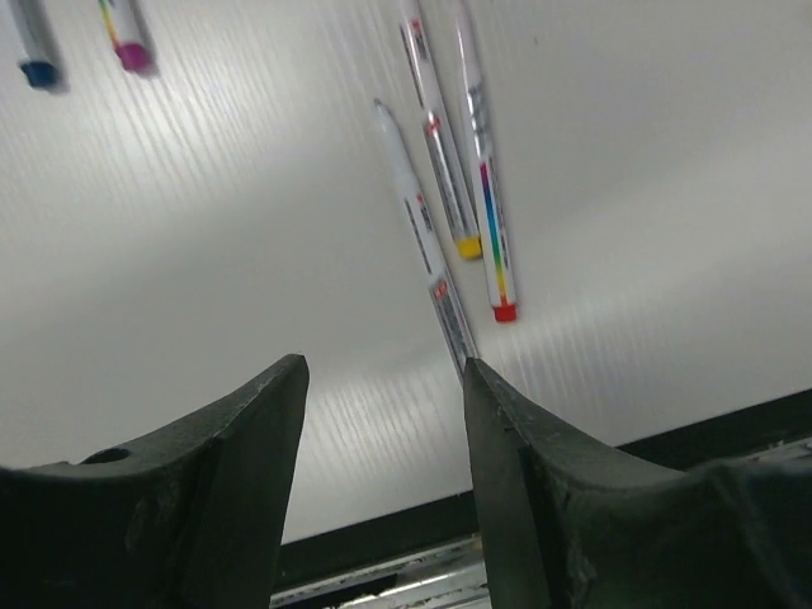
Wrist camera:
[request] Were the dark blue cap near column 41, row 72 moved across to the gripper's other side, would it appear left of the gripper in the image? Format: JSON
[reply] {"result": "no"}
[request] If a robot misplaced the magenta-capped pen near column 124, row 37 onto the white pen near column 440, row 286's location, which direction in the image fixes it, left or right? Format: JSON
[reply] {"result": "left"}
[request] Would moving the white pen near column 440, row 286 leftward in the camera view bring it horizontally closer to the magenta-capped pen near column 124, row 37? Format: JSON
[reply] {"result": "yes"}
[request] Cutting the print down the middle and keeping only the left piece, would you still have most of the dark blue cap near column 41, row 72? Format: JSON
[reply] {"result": "yes"}
